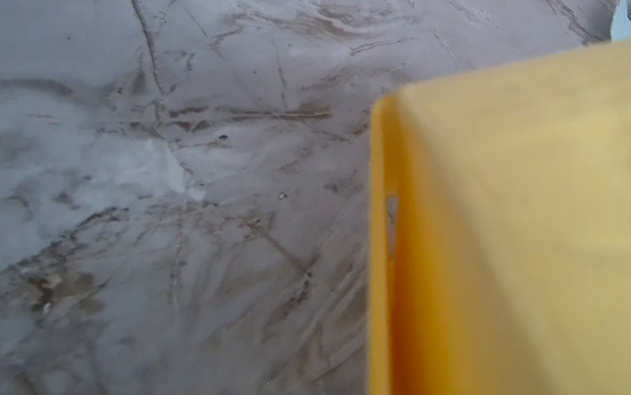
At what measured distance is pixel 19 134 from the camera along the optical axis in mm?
192

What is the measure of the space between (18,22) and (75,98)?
4.2cm

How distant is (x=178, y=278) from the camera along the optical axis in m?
0.184

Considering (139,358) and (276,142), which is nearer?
(139,358)

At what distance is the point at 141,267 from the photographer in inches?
7.19

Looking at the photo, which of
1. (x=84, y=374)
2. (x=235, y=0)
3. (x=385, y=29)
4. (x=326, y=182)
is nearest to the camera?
(x=84, y=374)

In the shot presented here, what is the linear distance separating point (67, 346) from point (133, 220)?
4.6cm

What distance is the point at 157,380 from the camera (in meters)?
0.170

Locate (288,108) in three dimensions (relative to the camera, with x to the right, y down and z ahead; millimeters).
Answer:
(-12, -45, 225)

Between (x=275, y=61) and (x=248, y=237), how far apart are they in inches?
3.77

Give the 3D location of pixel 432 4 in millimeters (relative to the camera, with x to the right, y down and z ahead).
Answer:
(88, -136, 288)

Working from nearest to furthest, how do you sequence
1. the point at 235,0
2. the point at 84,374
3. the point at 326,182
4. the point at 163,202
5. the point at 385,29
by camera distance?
the point at 84,374 → the point at 163,202 → the point at 326,182 → the point at 235,0 → the point at 385,29

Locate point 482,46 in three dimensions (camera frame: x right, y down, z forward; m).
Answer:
(0.128, -0.108, 0.286)

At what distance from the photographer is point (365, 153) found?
226mm

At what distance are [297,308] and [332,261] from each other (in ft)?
0.085

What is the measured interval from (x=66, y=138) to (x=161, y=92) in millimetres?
41

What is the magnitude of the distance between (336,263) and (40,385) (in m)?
0.109

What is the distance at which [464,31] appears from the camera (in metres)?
0.286

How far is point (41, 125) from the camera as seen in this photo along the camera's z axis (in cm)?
19.5

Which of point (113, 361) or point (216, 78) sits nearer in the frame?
point (113, 361)

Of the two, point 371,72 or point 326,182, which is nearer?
point 326,182

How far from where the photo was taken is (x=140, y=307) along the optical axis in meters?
0.177

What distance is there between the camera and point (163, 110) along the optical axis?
209 mm
